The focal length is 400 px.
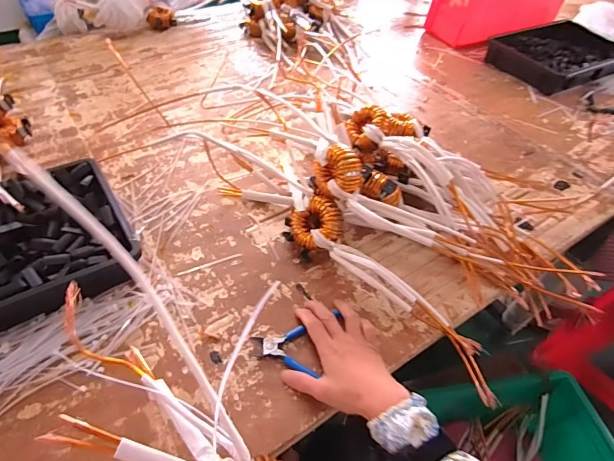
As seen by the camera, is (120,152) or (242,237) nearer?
(242,237)

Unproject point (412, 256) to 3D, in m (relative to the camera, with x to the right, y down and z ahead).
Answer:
(0.164, 0.042, 0.631)

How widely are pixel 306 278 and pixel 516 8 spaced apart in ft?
3.430

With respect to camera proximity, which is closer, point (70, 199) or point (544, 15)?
point (70, 199)

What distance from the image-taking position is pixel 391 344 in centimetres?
52.1

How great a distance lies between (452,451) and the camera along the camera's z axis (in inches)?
14.83

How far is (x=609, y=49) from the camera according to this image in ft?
3.769

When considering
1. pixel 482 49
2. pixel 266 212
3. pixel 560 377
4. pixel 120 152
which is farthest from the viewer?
pixel 482 49

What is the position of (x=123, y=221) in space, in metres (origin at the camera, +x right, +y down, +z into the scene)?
(-0.260, -0.013, 0.542)

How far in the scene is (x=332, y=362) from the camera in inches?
18.12

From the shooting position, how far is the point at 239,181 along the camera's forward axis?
707 mm

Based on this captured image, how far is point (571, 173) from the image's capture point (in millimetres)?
802

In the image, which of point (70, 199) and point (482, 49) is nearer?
point (70, 199)

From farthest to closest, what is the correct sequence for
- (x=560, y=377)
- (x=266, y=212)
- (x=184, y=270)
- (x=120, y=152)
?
(x=560, y=377)
(x=120, y=152)
(x=266, y=212)
(x=184, y=270)

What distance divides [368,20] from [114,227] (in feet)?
3.604

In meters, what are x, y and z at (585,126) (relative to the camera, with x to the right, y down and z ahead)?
(0.622, -0.233, 0.929)

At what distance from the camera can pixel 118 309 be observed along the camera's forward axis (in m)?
0.514

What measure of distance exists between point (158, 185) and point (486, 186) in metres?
0.557

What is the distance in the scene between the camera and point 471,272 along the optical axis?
1.957ft

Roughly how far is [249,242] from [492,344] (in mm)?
939

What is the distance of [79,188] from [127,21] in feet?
2.273

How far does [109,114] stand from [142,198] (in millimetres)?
289

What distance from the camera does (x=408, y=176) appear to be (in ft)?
2.169
